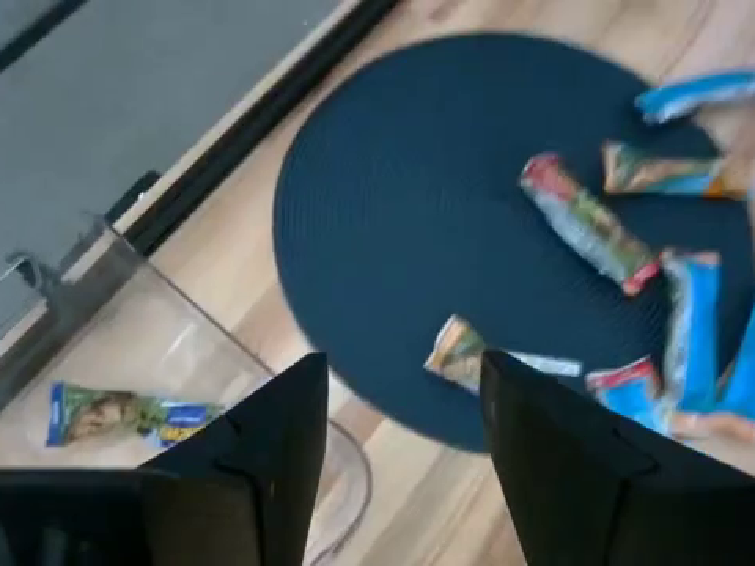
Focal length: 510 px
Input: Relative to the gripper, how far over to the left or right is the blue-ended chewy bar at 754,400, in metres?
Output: right 0.259 metres
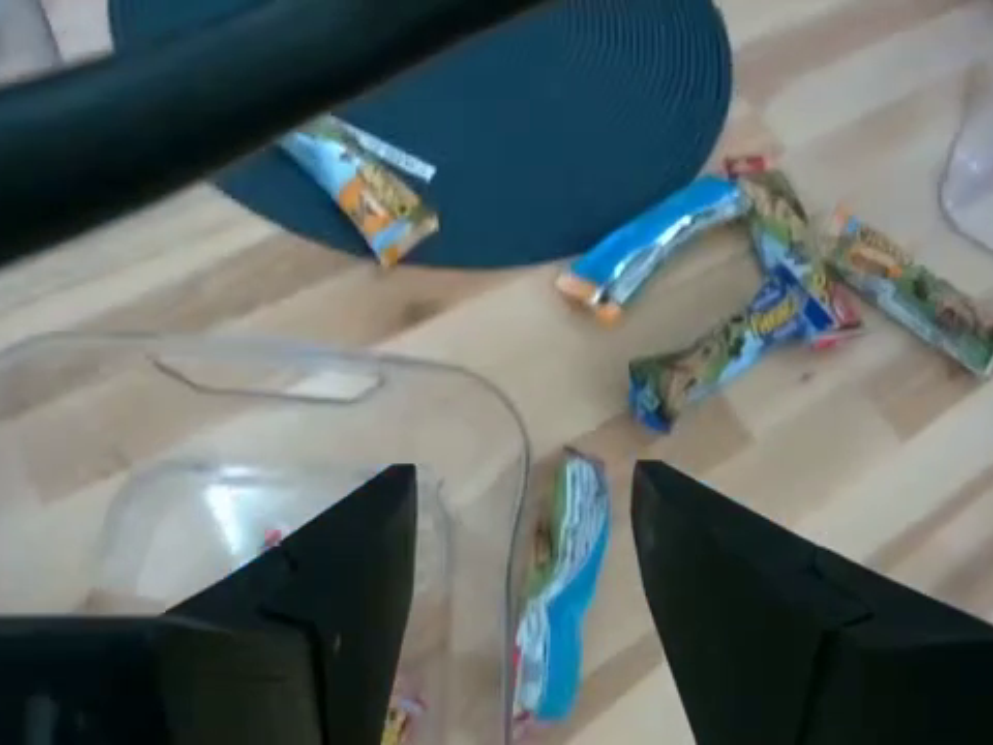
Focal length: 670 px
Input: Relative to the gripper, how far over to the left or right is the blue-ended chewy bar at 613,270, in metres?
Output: right 0.064 metres
